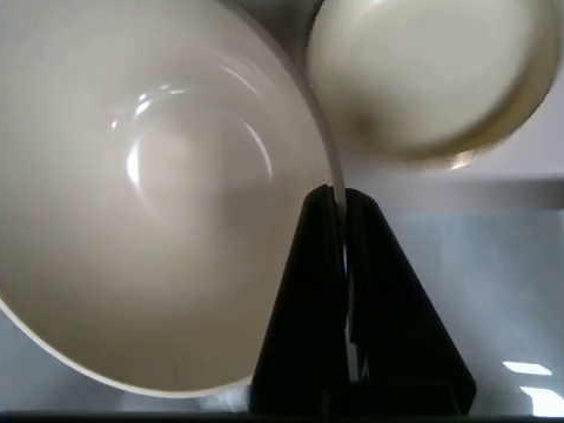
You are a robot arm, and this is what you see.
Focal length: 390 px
The bowl at (136, 200) is at a depth of 22 centimeters.
Pixel (165, 243) is at a depth of 21 centimeters.
The Euclidean distance from pixel (152, 263) to the bowl at (136, 200) measures 4 centimeters.
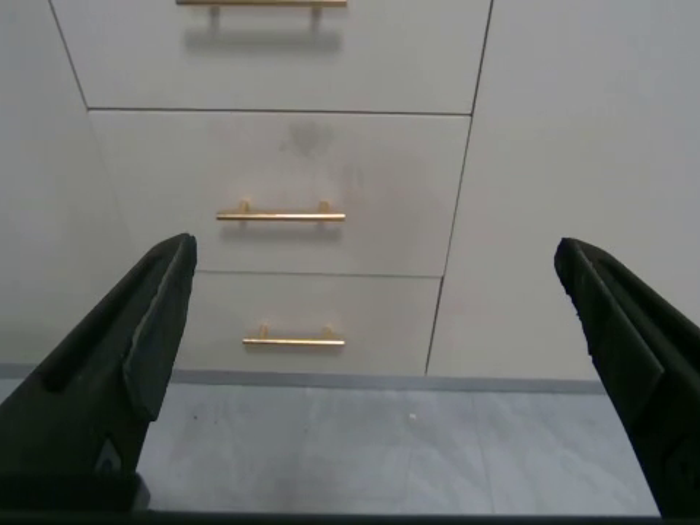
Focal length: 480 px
Pixel (406, 226) is at a depth of 57 centimeters.
The drawers at (282, 174) is at a depth of 53 centimeters.
The Euclidean distance from pixel (406, 226) to the drawers at (282, 174) measures 16 centimeters.
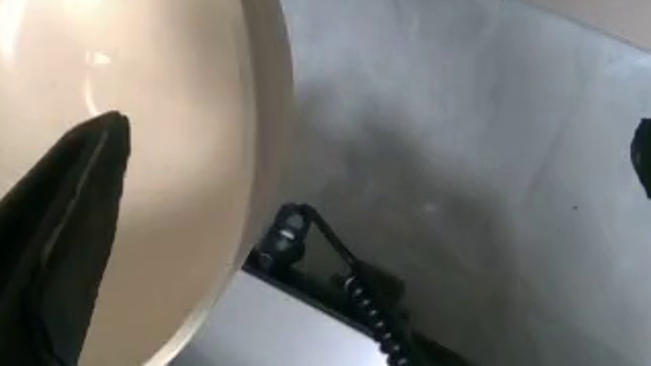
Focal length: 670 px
Pixel (572, 324) is at a depth of 64 centimeters.
Pixel (482, 80) is at a depth of 66 centimeters.
The Euclidean distance from pixel (623, 215) to pixel (357, 199) measures 25 centimeters.
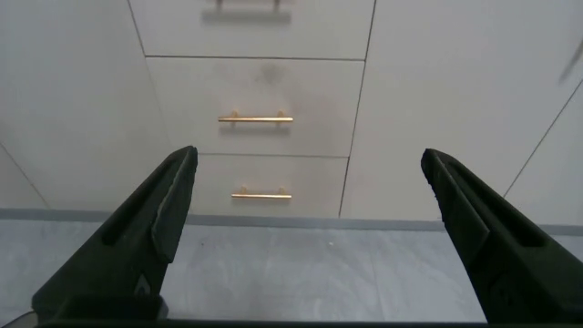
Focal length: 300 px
Pixel (482, 78) is at a depth of 55 centimeters.
The drawers at (255, 96) is at a depth of 58 centimeters.
The Euclidean distance from the drawers at (255, 96) to pixel (482, 78) measures 43 centimeters.
